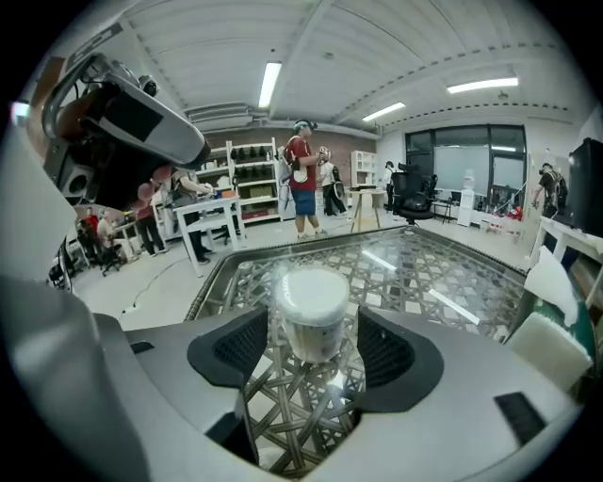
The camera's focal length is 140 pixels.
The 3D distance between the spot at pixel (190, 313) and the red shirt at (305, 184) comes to 164 cm.
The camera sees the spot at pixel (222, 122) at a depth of 246 cm.
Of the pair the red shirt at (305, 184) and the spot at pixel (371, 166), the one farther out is the spot at pixel (371, 166).
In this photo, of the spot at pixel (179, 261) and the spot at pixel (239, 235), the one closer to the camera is the spot at pixel (179, 261).
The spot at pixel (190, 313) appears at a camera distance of 15 cm.
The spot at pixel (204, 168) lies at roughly 258 cm from the camera.
